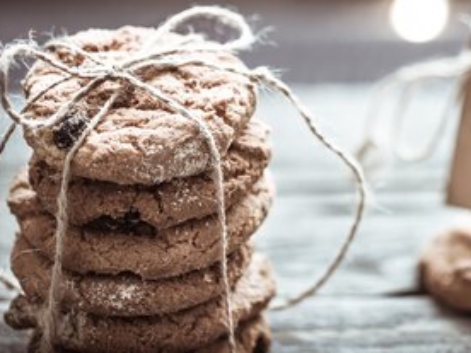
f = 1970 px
### Need depth of the cookie @ (142, 241) from the camera. Round it.
50 centimetres

### What's the depth to the surface at (151, 239)? Round it.
51 centimetres

### what is distance of the surface at (132, 261) to the camera
Round it.
50 centimetres

### Let me know the depth of the surface at (468, 282). Round it.
59 centimetres

### Find the distance between the cookie @ (142, 241) and the surface at (99, 118). Round it.
3 centimetres

